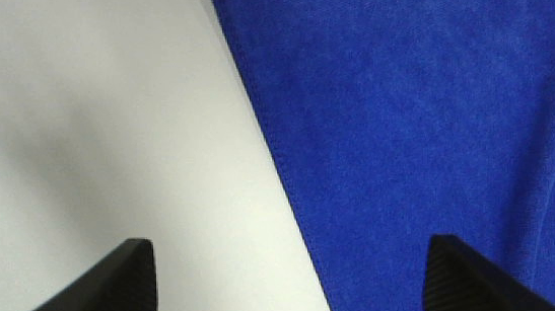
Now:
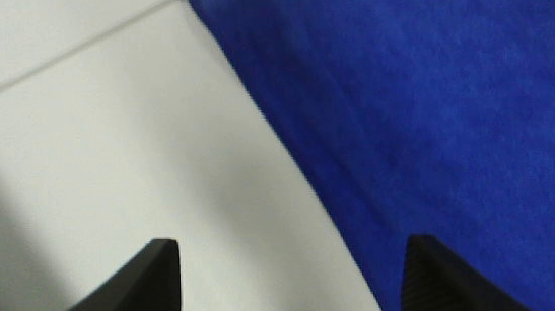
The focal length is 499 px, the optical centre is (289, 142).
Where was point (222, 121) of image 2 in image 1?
out of view
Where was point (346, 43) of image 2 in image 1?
out of view
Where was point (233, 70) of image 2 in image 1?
out of view
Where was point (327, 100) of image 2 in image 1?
out of view
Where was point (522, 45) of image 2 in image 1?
out of view
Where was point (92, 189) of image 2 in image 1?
out of view
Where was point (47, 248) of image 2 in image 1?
out of view
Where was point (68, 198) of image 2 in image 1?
out of view
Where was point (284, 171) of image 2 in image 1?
out of view
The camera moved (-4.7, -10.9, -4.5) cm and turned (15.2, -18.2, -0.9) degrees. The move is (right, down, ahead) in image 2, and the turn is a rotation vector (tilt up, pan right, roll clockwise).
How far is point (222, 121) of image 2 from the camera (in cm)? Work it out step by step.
Same point in image 1: out of view, so can't triangulate
Depth by eye: about 30.0 cm
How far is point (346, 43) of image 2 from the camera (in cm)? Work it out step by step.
Same point in image 1: out of view, so can't triangulate
Depth by eye: about 30.1 cm
